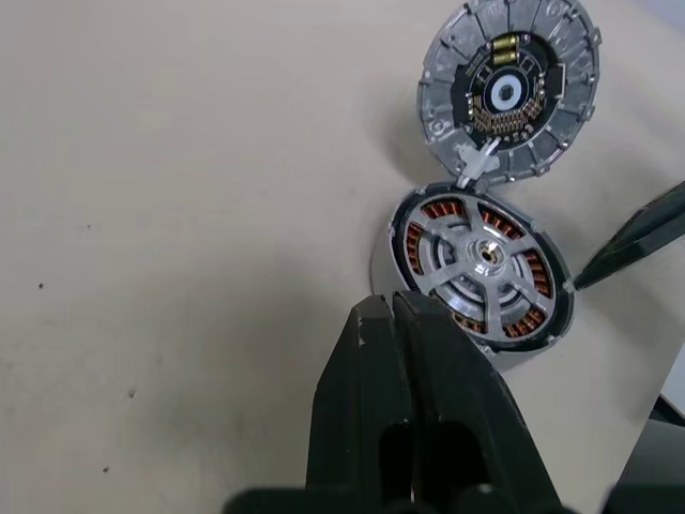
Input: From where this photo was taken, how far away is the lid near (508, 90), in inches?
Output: 7.6in.
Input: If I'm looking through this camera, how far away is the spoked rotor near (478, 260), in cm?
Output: 18.5cm.
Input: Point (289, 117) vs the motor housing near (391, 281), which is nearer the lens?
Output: The motor housing near (391, 281).
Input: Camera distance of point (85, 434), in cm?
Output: 12.8cm.
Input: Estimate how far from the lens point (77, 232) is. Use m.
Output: 0.160m.
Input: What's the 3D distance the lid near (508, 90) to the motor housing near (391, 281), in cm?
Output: 10.5cm.
